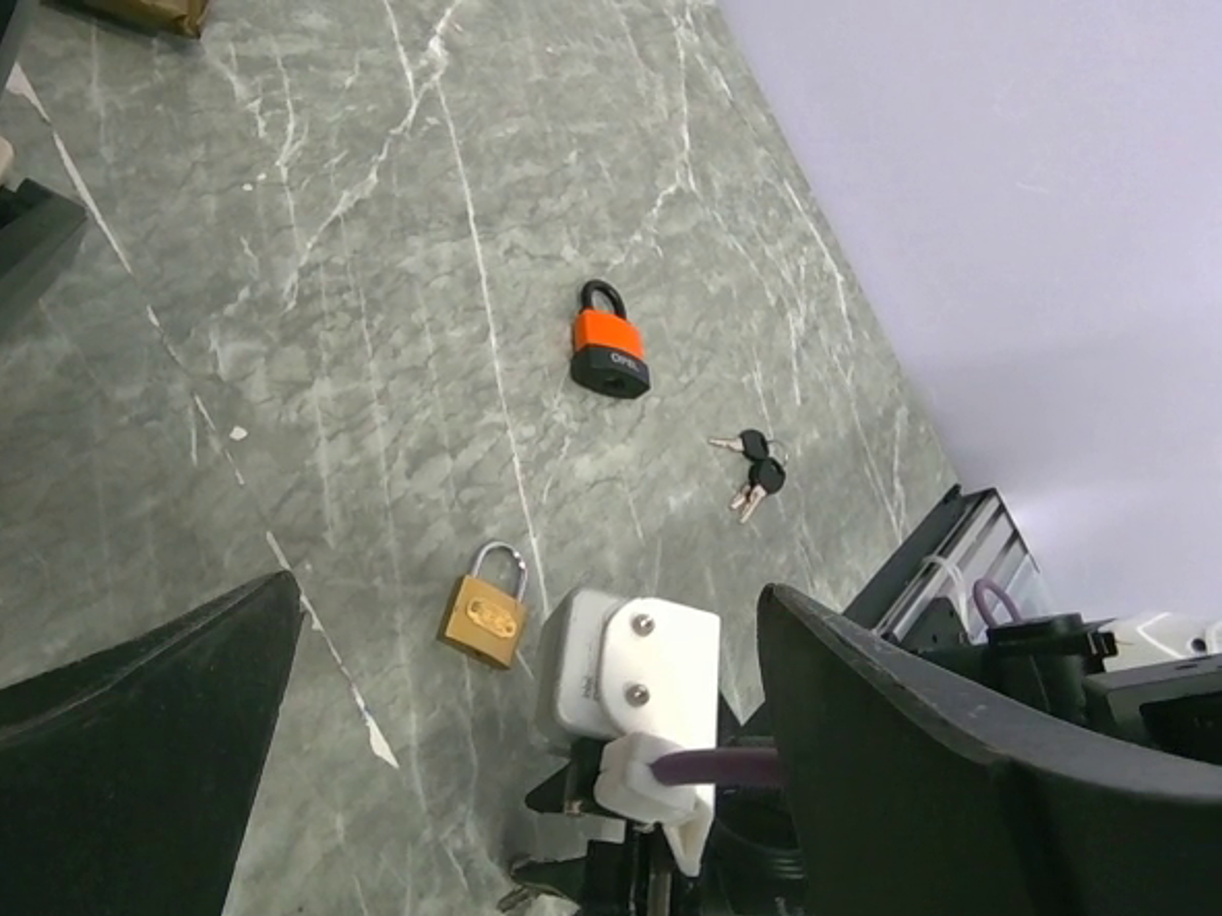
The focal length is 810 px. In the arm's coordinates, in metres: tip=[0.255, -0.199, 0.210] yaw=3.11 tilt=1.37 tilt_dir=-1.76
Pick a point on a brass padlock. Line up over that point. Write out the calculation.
Brass padlock: at (484, 619)
Going straight down, the gripper lands at: (214, 729)
Gap right in the picture ≈ 0.104 m
Gap up in the picture ≈ 0.058 m
Picture right, in the arm's axes = (cos(yaw), sin(yaw)) = (cos(3.11), sin(3.11)) = (-1.000, 0.032)
Picture up, in the arm's axes = (-sin(yaw), cos(yaw)) = (-0.032, -1.000)
Move = gap right × picture right + gap up × picture up = 0.104 × (-1.000, 0.032) + 0.058 × (-0.032, -1.000) = (-0.106, -0.055) m
Goal = tip + move = (0.255, -0.199) + (-0.106, -0.055) = (0.149, -0.254) m
Length of the move = √((-0.106)² + (-0.055)²) = 0.119 m
Already lined up (within 0.02 m)? 0.119 ≥ 0.02, so no
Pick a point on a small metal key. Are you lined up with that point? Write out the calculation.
Small metal key: at (764, 474)
Going straight down, the gripper lands at: (214, 729)
Gap right in the picture ≈ 0.311 m
Gap up in the picture ≈ 0.195 m
Picture right, in the arm's axes = (cos(yaw), sin(yaw)) = (cos(3.11), sin(3.11)) = (-1.000, 0.032)
Picture up, in the arm's axes = (-sin(yaw), cos(yaw)) = (-0.032, -1.000)
Move = gap right × picture right + gap up × picture up = 0.311 × (-1.000, 0.032) + 0.195 × (-0.032, -1.000) = (-0.317, -0.185) m
Goal = tip + move = (0.255, -0.199) + (-0.317, -0.185) = (-0.062, -0.384) m
Length of the move = √((-0.317)² + (-0.185)²) = 0.367 m
Lined up (within 0.02 m)? 0.367 ≥ 0.02, so no
